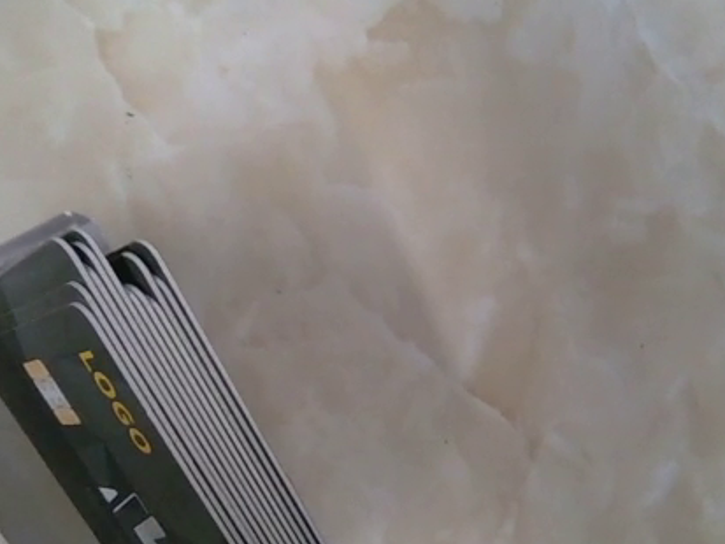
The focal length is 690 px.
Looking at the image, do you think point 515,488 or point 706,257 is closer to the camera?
point 515,488

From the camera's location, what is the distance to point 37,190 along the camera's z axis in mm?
147

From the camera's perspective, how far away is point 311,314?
17.0 cm

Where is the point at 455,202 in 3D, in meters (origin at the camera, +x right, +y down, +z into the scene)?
(0.025, -0.018, 0.186)

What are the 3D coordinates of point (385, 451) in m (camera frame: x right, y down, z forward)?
(0.006, 0.047, 0.178)

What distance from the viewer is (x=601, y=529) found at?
205 millimetres

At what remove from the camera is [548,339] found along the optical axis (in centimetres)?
19.7

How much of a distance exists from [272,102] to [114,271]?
9.5 cm

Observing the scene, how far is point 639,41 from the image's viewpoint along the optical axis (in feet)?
0.69

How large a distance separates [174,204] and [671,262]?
5.89 inches

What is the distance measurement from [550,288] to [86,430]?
141 millimetres

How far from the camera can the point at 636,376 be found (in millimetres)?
210

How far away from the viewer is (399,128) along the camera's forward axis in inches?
7.06

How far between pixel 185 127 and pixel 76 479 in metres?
0.09

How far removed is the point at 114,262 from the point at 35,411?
0.096 ft

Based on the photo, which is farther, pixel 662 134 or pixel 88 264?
pixel 662 134

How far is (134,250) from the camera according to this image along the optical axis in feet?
0.27

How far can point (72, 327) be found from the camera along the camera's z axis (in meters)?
0.08

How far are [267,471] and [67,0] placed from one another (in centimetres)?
11.6

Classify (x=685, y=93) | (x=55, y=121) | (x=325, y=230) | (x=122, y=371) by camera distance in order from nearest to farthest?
(x=122, y=371) < (x=55, y=121) < (x=325, y=230) < (x=685, y=93)

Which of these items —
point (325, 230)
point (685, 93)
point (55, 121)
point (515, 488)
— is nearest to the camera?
point (55, 121)

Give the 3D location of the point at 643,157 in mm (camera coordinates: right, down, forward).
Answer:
(84, -34, 210)

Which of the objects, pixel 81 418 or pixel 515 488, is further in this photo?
pixel 515 488
